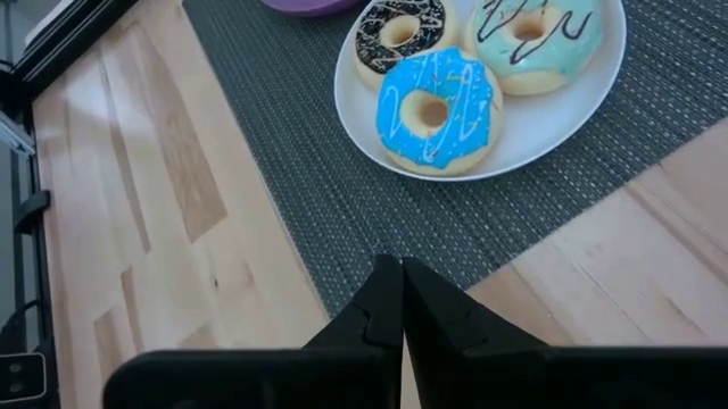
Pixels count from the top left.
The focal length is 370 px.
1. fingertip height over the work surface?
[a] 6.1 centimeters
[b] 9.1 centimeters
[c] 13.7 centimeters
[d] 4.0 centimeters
c
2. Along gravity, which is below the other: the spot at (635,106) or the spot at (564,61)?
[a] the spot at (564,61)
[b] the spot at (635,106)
b
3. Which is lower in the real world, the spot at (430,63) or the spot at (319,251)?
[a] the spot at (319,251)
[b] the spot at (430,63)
a
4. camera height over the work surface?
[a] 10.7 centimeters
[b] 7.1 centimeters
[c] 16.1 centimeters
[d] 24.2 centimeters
d
